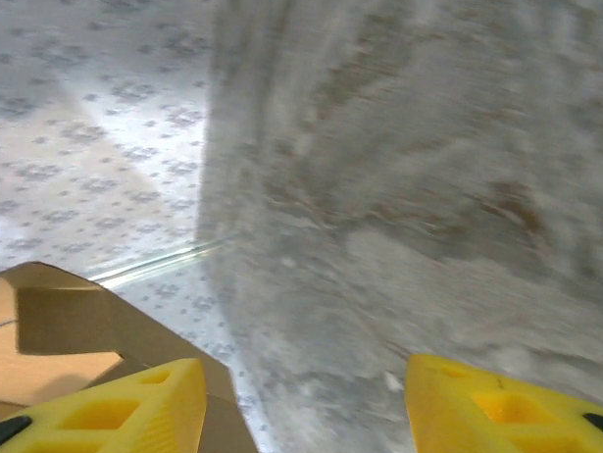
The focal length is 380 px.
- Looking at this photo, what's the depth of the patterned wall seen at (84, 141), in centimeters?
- 49.0 cm
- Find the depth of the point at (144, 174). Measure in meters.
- 0.600 m
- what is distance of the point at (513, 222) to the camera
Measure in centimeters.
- 18.7 cm
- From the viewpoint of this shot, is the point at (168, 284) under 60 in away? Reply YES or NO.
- YES
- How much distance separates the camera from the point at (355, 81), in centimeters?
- 25.8 cm
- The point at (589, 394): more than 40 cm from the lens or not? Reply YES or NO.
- NO
